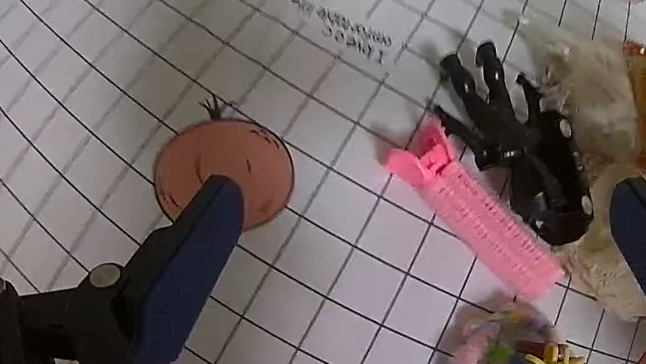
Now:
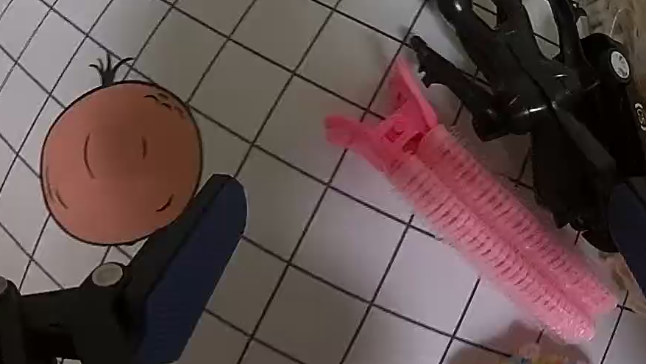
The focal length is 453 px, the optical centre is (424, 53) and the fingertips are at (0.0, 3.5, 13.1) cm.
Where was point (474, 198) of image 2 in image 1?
[478, 202]
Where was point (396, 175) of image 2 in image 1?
[427, 191]
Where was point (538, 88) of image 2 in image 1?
[515, 140]
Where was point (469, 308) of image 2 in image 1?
[469, 279]
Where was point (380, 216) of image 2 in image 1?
[413, 217]
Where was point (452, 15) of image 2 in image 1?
[461, 92]
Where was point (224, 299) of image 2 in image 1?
[307, 271]
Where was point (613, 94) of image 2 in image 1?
[562, 145]
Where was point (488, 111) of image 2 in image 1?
[484, 152]
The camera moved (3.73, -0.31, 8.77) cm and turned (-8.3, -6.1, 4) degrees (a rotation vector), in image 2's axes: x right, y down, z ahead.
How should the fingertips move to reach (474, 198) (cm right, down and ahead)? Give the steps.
Match in image 1: (478, 202)
Lens distortion: small
Without the rotation = (478, 202) rotated by (8.3, 6.1, -4) degrees = (533, 129)
Shift in y = 129 - 198 = -69 px
Pixels from centre = 129 - 53 = 76 px
Depth = (focal length × move down - pixels from centre × move ahead) / shift = (453 × (-0.31) - 76 × 8.77) / (-69) = (-140.43 - 666.52) / (-69) = -806.95 / (-69) = 11.7 cm
Right of the camera ≈ 1.3 cm
Down from the camera ≈ 3.9 cm
From the fingertips = (right, down, depth) - fingertips = (1.3, 3.9, 11.7) - (0.0, 3.5, 13.1) = (1.3, 0.4, -1.4) cm
Between the fingers? yes
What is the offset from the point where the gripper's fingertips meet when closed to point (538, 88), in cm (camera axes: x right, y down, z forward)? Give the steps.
Match in image 1: (515, 140)
Lens distortion: small
Without the rotation = (515, 140) rotated by (8.3, 6.1, -4) degrees = (568, 67)
Shift in x = 568 - 538 = 30 px
Pixels from centre = 568 - 424 = 144 px
Depth = (focal length × move right - pixels from centre × move ahead) / shift = (453 × 3.73 - 144 × 8.77) / 30 = (1689.69 - 1262.88) / 30 = 426.81 / 30 = 14.2 cm
Right of the camera = (x - centre x) × depth / focal length = (538 - 424) × 14.2 / 453 = 3.6 cm
Down from the camera = (y - centre y) × depth / focal length = (88 - 53) × 14.2 / 453 = 1.1 cm
From the fingertips = (right, down, depth) - fingertips = (3.6, 1.1, 14.2) - (0.0, 3.5, 13.1) = (3.6, -2.4, 1.1) cm
Between the fingers? no
